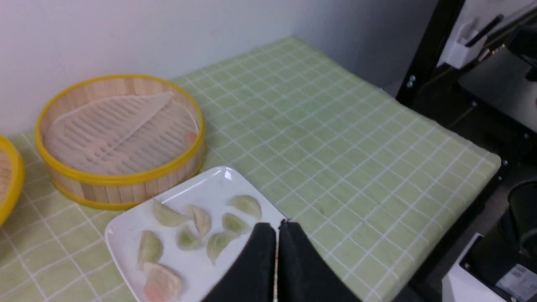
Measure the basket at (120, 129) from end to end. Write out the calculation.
Physical size ≈ 25.5 cm
Endpoints: (48, 170), (196, 104)
Size in the image = √((196 − 48)² + (170 − 104)²) = 162 px
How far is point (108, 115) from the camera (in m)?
0.690
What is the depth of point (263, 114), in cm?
79.5
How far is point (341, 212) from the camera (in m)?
0.640
